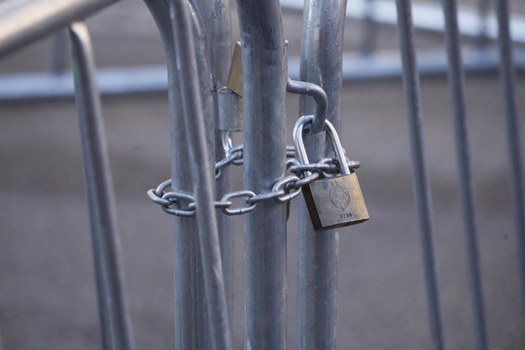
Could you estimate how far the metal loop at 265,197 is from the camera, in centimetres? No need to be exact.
~83 cm
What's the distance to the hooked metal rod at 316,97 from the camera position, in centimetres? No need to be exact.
~86 cm
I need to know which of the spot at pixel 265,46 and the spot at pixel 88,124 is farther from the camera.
the spot at pixel 265,46
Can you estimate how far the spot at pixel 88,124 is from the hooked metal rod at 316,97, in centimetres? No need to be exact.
~25 cm
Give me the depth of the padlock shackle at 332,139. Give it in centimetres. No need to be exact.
~89 cm
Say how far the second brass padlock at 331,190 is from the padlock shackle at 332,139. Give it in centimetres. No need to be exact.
~5 cm
